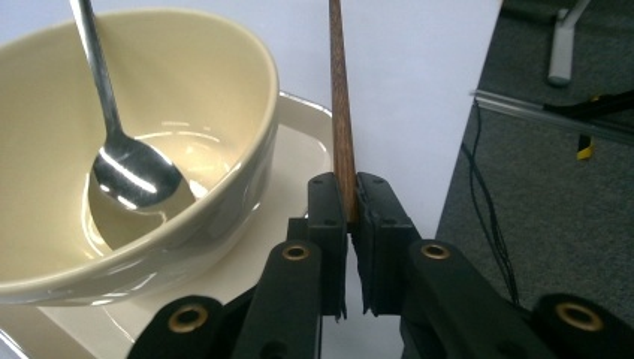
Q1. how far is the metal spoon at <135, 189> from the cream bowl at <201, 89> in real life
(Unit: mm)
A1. 59 millimeters

